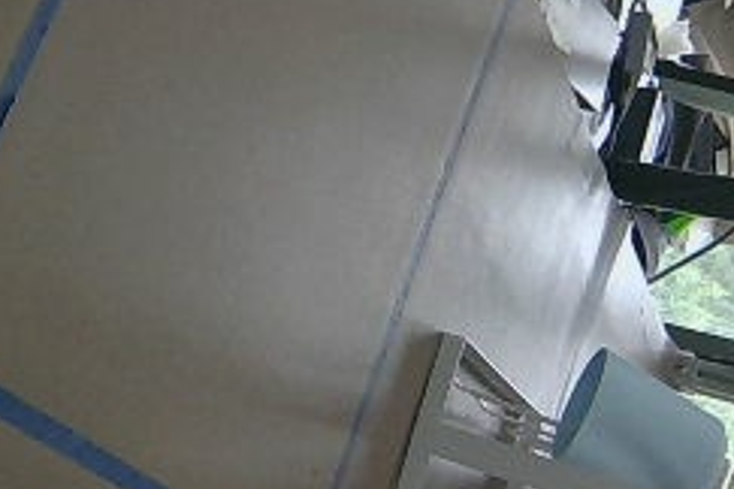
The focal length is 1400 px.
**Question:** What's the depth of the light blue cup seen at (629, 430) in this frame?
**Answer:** Its depth is about 81.2 centimeters.

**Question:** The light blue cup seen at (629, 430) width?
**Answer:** roughly 6.0 centimeters

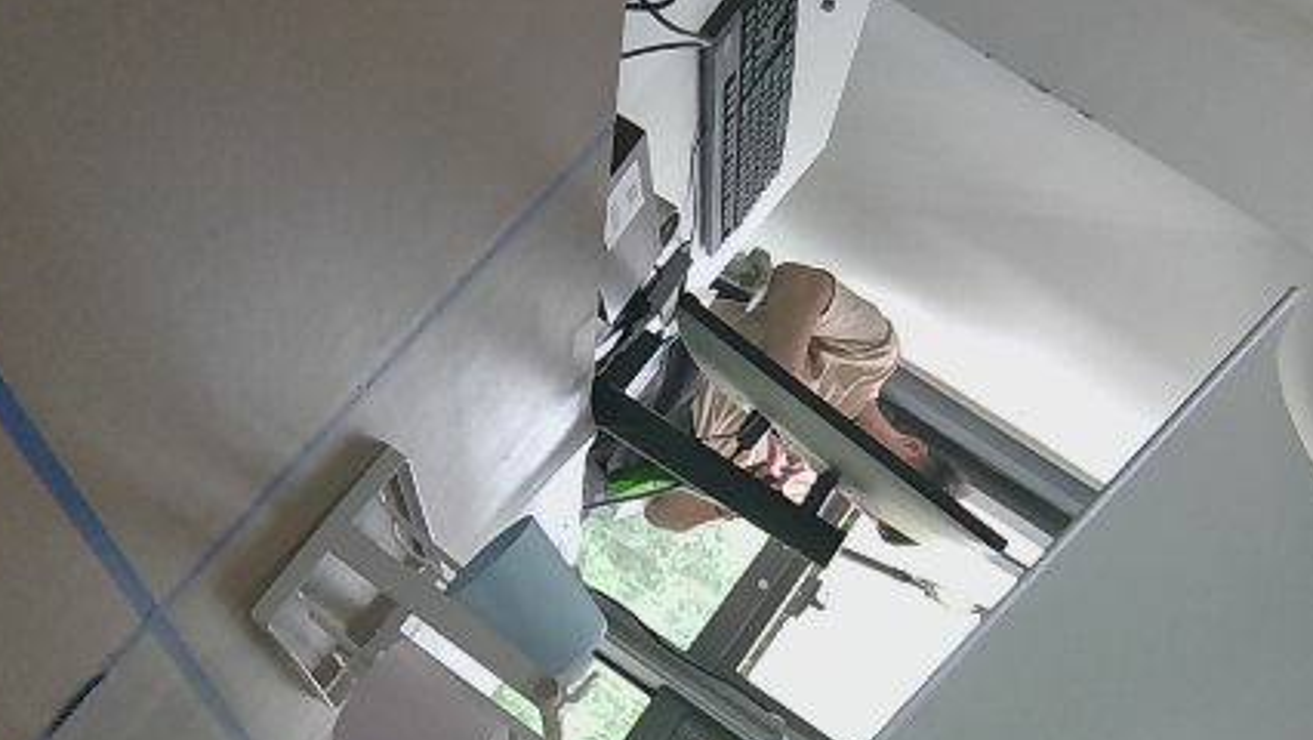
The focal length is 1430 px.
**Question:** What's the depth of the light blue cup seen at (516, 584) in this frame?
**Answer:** Its depth is about 84.8 centimeters.

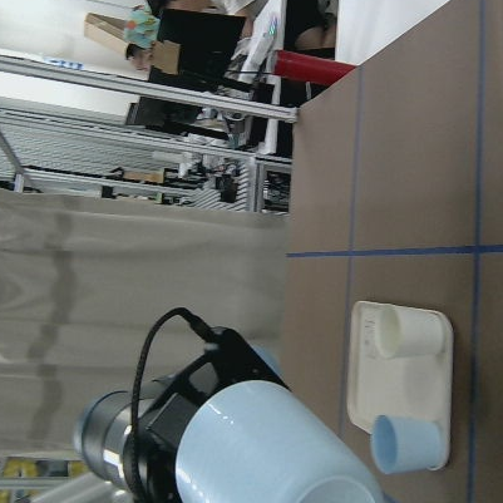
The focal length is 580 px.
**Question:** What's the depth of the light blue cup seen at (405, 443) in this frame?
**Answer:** Its depth is about 76.8 centimeters.

